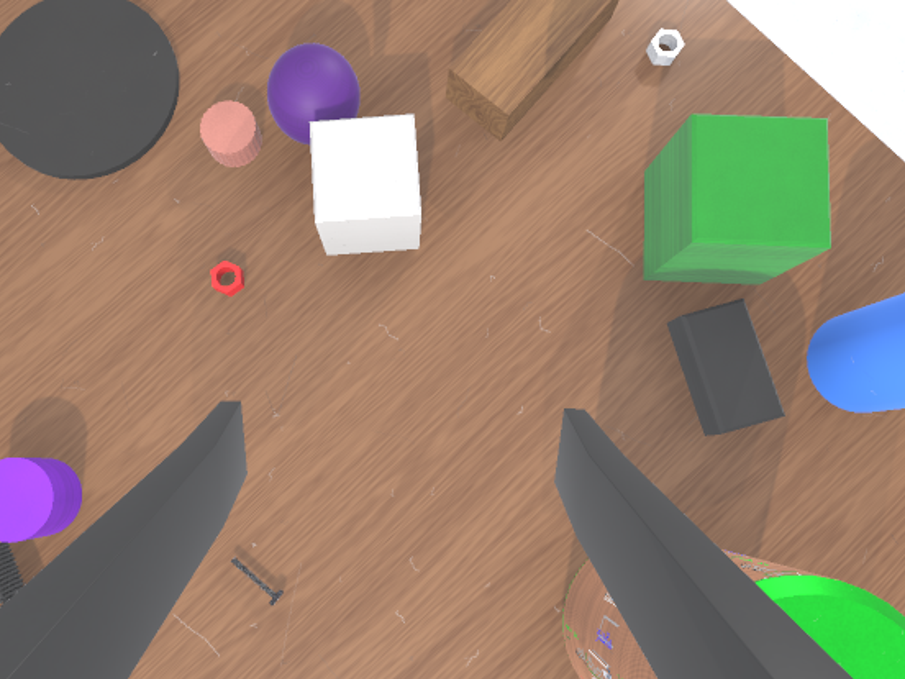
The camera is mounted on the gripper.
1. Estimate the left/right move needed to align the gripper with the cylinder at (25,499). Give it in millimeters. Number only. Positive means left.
150
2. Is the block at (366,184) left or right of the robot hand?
left
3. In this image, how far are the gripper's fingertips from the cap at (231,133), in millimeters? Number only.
209
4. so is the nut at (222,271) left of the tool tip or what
Yes
